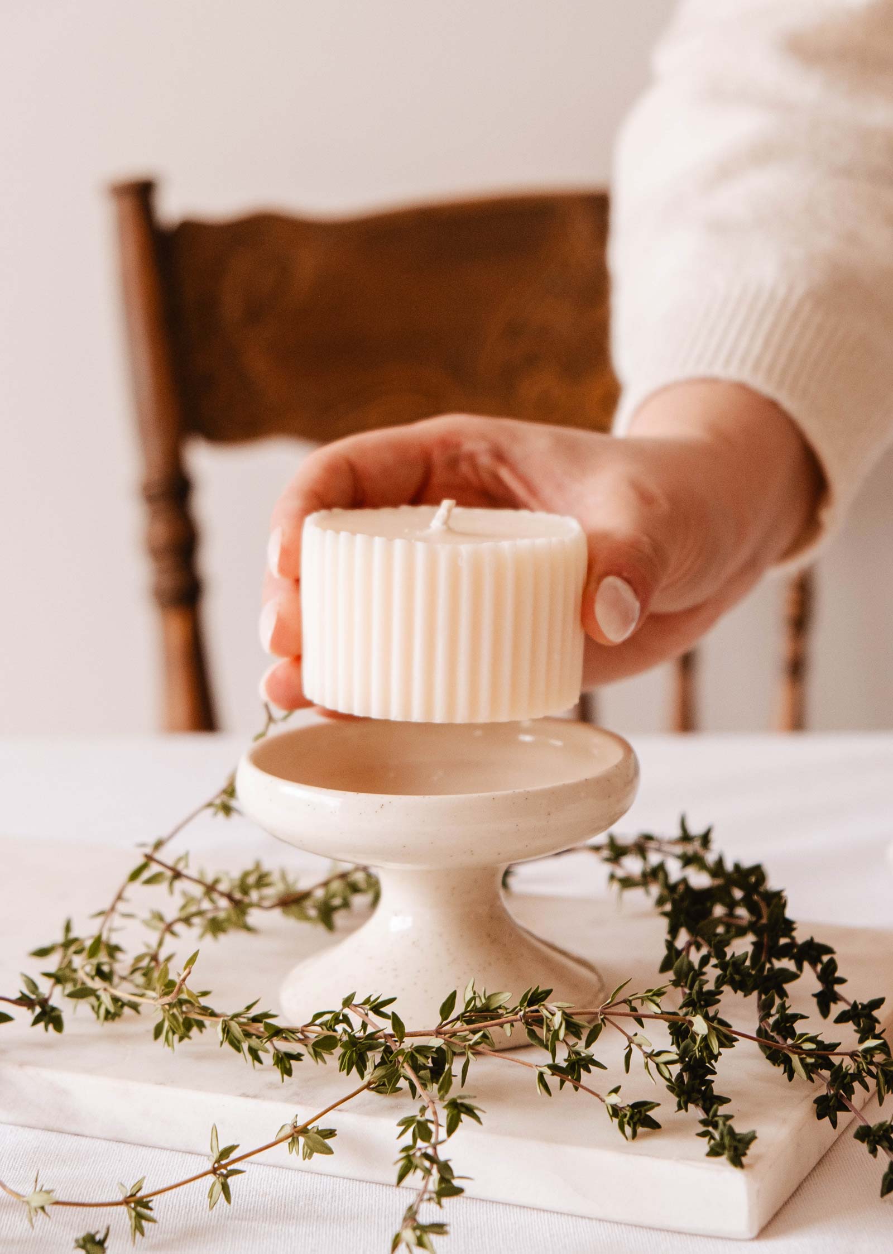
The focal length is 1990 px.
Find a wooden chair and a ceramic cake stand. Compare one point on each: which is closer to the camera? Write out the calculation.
Wooden chair: pixel (358, 355), depth: about 108.8 cm
Ceramic cake stand: pixel (437, 847), depth: about 53.0 cm
Depths: 53.0 < 108.8
Closer: ceramic cake stand
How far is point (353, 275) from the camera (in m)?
1.084
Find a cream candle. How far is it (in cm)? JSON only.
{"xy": [442, 612], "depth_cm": 54.1}
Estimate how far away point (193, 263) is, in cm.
106.4
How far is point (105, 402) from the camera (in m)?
1.389
